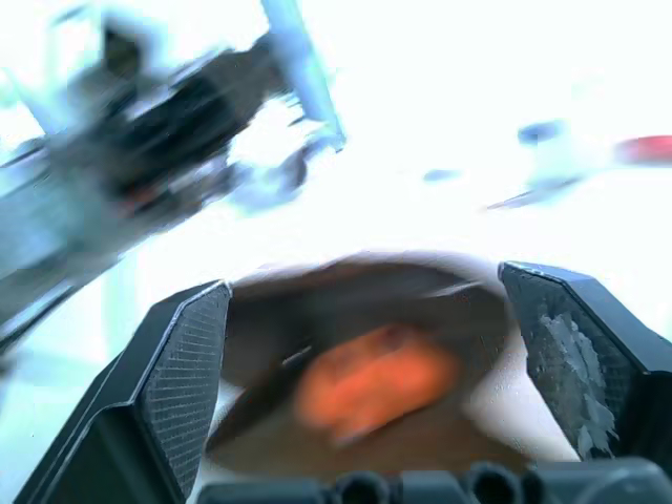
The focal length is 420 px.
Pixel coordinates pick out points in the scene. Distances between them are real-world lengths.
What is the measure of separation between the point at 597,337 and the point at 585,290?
1.1 cm

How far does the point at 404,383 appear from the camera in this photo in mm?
268

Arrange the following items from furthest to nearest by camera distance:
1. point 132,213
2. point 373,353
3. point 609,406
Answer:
point 373,353 > point 132,213 > point 609,406

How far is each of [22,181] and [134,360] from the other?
173 mm

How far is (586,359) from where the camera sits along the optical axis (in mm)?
69

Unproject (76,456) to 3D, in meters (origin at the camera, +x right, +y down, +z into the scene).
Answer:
(-0.034, 0.028, 0.055)

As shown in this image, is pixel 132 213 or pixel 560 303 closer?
pixel 560 303

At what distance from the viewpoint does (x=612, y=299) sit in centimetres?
7.3

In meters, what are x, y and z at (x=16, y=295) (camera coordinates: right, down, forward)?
(-0.157, 0.022, 0.204)

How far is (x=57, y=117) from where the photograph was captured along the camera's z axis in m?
0.170

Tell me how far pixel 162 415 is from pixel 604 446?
0.073 meters

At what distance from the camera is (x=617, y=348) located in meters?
0.062

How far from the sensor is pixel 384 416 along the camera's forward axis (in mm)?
258

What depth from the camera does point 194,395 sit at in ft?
0.257

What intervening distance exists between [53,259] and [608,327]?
0.218m

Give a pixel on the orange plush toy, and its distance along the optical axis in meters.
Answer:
(372,380), 0.276 meters

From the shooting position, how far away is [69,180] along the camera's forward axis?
18.0 cm

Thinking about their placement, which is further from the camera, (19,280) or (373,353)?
(373,353)
